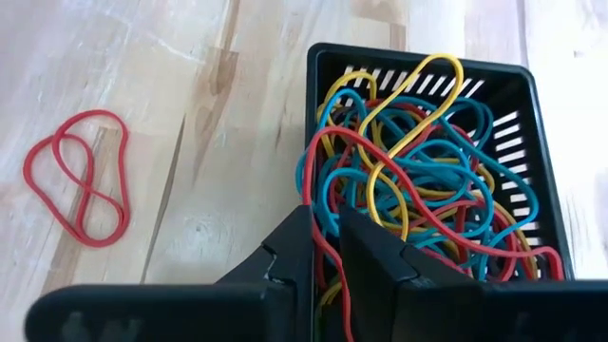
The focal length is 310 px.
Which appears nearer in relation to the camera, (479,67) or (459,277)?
(459,277)

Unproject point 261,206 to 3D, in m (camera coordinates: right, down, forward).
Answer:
(-0.023, 0.021, 0.173)

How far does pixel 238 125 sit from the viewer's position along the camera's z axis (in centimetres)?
18.5

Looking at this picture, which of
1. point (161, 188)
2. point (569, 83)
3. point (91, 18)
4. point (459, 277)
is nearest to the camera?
point (459, 277)

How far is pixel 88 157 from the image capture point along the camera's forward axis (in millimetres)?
168

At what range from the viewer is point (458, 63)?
143 millimetres

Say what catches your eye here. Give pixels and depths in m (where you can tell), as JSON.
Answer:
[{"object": "bin", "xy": [519, 85], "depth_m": 0.153}, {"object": "rubber bands", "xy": [418, 177]}]

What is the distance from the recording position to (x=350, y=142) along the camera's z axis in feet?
0.441

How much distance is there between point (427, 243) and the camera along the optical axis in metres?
0.128

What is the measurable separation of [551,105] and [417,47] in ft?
0.343

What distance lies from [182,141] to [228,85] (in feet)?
0.146

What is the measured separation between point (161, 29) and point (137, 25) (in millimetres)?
15

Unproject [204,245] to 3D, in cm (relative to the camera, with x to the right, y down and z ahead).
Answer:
(-5.2, 4.0, 16.4)

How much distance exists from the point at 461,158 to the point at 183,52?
170mm

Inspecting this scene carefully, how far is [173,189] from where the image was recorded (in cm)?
16.9

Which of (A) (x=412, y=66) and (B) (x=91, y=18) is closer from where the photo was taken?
(A) (x=412, y=66)

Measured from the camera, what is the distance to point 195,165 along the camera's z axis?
0.175 meters

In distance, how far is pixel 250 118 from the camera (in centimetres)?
18.7
